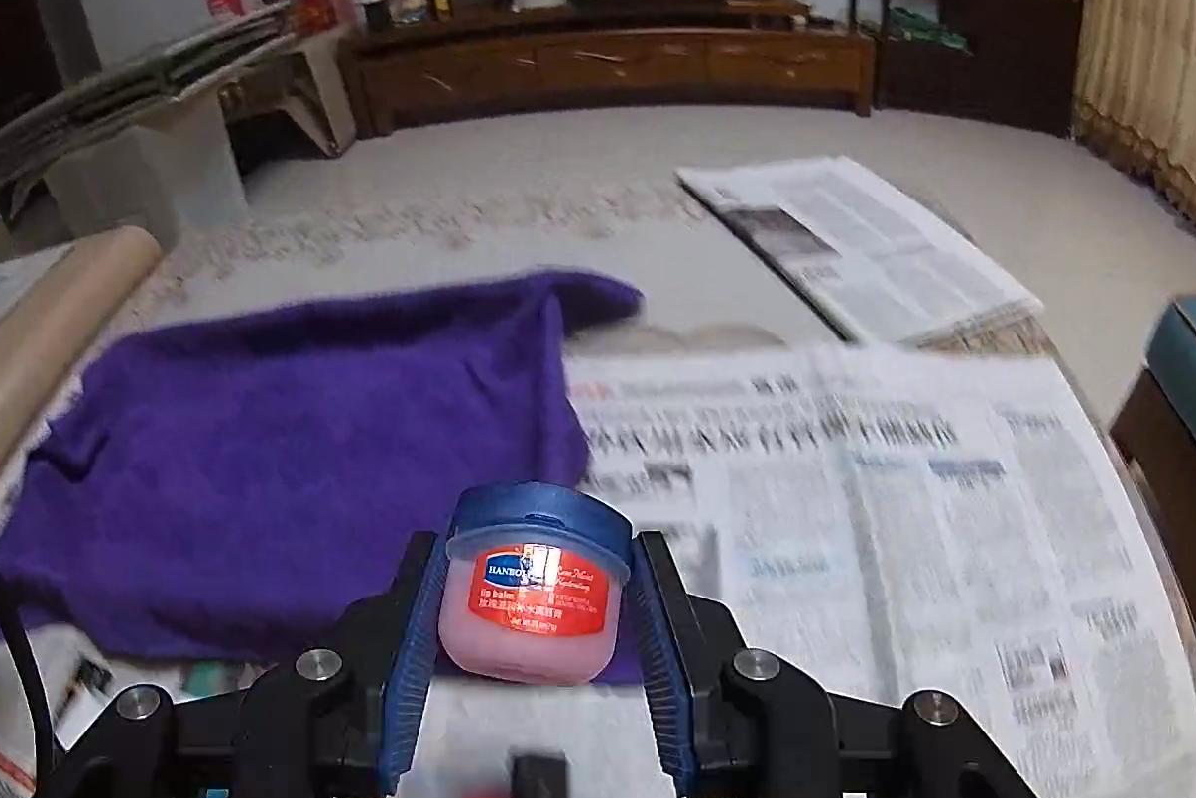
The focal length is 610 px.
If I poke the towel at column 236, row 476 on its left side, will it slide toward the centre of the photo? yes
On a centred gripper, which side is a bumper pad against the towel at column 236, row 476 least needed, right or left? right
